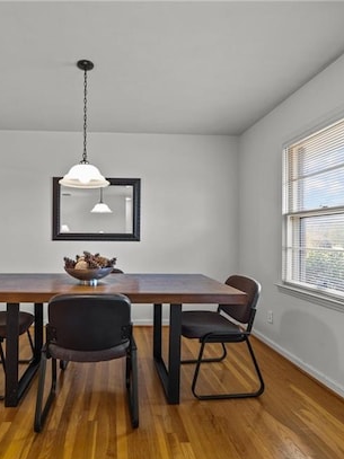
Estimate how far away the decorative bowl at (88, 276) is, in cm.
229.9
